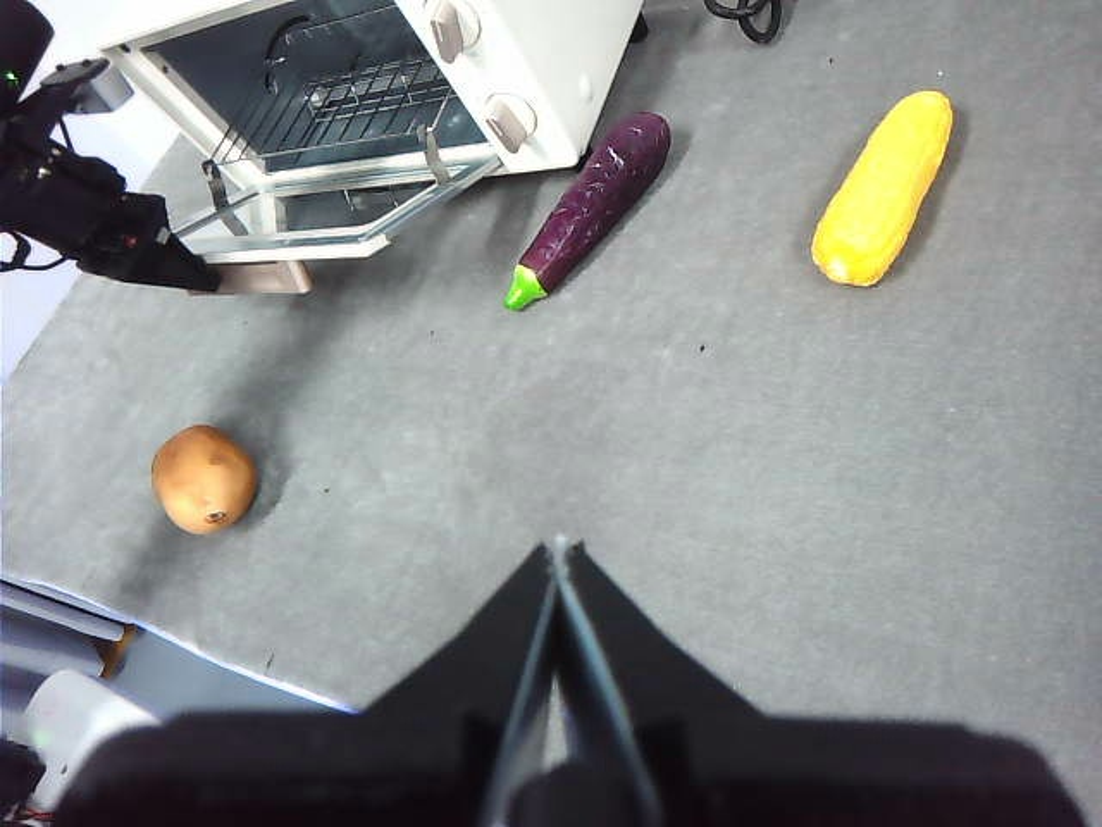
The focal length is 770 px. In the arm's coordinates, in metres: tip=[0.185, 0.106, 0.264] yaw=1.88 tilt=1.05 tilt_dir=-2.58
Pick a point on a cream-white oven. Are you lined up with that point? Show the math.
Cream-white oven: pixel (536, 59)
Spot straight below the gripper: (804, 806)
Gap right in the picture: about -0.077 m
Gap up in the picture: about 0.414 m
Picture right, in the arm's axes = (cos(yaw), sin(yaw)) = (cos(1.88), sin(1.88)) = (-0.304, 0.953)
Picture up, in the arm's axes = (-sin(yaw), cos(yaw)) = (-0.953, -0.304)
Move = gap right * picture right + gap up * picture up = -0.077 * (-0.304, 0.953) + 0.414 * (-0.953, -0.304) = (-0.371, -0.199) m
Goal = tip + move = (0.185, 0.106) + (-0.371, -0.199) = (-0.186, -0.093) m
Length of the move = sqrt((-0.371)^2 + (-0.199)^2) = 0.421 m
Lined up (within 0.02 m)? 0.421 >= 0.02, so no
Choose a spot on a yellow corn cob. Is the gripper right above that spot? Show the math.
Yellow corn cob: pixel (882, 188)
Spot straight below the gripper: (804, 806)
Gap right in the picture: about 0.098 m
Gap up in the picture: about 0.283 m
Picture right, in the arm's axes = (cos(yaw), sin(yaw)) = (cos(1.88), sin(1.88)) = (-0.304, 0.953)
Picture up, in the arm's axes = (-sin(yaw), cos(yaw)) = (-0.953, -0.304)
Move = gap right * picture right + gap up * picture up = 0.098 * (-0.304, 0.953) + 0.283 * (-0.953, -0.304) = (-0.299, 0.007) m
Goal = tip + move = (0.185, 0.106) + (-0.299, 0.007) = (-0.114, 0.113) m
Length of the move = sqrt((-0.299)^2 + 0.007^2) = 0.299 m
Lined up (within 0.02 m)? 0.299 >= 0.02, so no
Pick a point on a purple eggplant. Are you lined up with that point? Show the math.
Purple eggplant: pixel (586, 207)
Spot straight below the gripper: (804, 806)
Gap right in the picture: about -0.076 m
Gap up in the picture: about 0.361 m
Picture right, in the arm's axes = (cos(yaw), sin(yaw)) = (cos(1.88), sin(1.88)) = (-0.304, 0.953)
Picture up, in the arm's axes = (-sin(yaw), cos(yaw)) = (-0.953, -0.304)
Move = gap right * picture right + gap up * picture up = -0.076 * (-0.304, 0.953) + 0.361 * (-0.953, -0.304) = (-0.321, -0.182) m
Goal = tip + move = (0.185, 0.106) + (-0.321, -0.182) = (-0.136, -0.076) m
Length of the move = sqrt((-0.321)^2 + (-0.182)^2) = 0.369 m
Lined up (within 0.02 m)? 0.369 >= 0.02, so no
